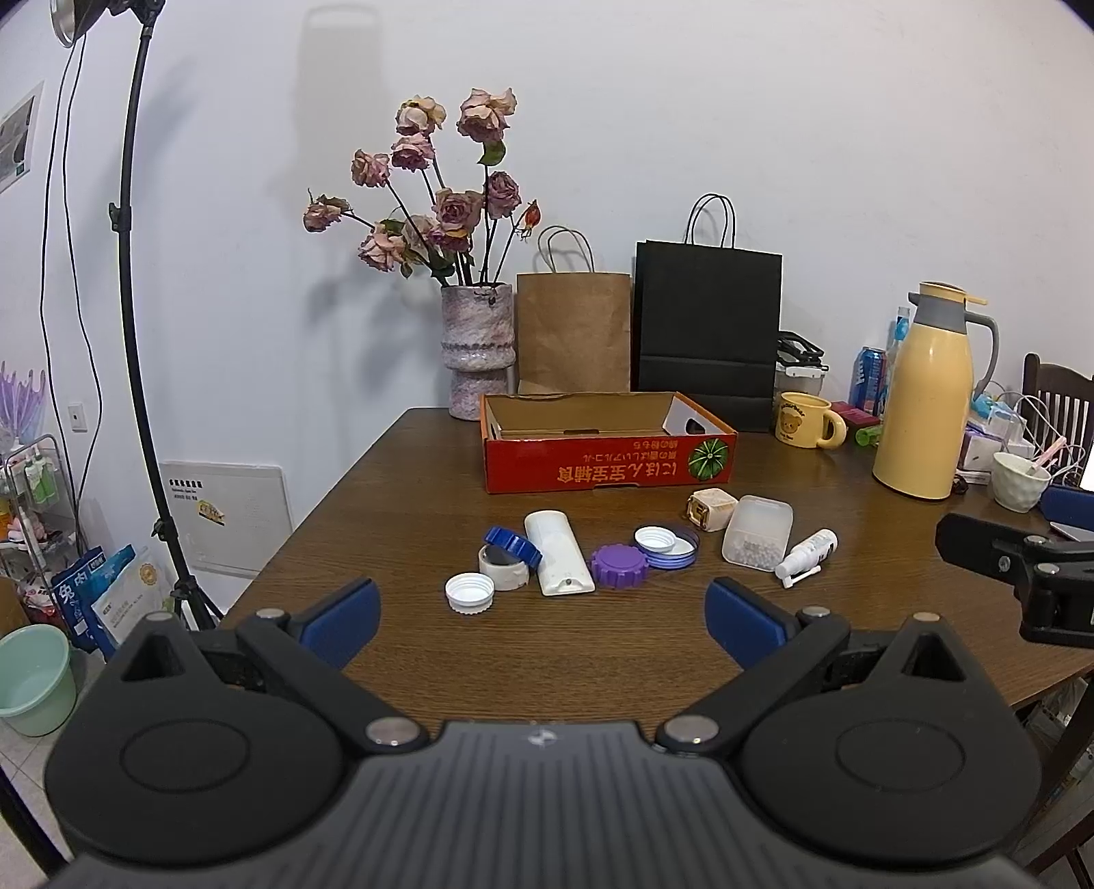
- Is the white bottle cap at (469,591) more than 2 in in width? True or false?
- false
- How wide is the purple lid at (621,566) where the fingers would close on it? Roughly is fine.
- 2 in
- whats closer to the camera the cardboard box at (586,440) or the white bottle cap at (469,591)
- the white bottle cap
- How far is the white bottle cap at (469,591) to the blue cap at (511,541)? Roughly is fine.
- 2 in
